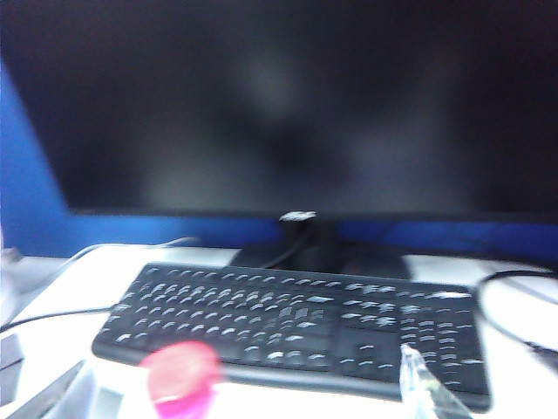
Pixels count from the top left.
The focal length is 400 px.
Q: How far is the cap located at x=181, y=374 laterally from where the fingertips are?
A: Left: 3.6 centimeters
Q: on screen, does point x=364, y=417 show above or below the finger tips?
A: Below
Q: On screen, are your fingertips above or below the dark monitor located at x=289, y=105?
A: Below
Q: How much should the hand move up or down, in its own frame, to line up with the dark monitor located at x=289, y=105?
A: Down: 3.6 centimeters
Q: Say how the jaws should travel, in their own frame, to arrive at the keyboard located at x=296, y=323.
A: Right: 1.7 centimeters; down: 27.1 centimeters; forward: 25.9 centimeters
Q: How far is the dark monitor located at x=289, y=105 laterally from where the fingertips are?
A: Right: 0.7 centimeters
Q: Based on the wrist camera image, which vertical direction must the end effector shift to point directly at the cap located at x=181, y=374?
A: Down
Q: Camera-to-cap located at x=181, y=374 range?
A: 17.2 centimeters
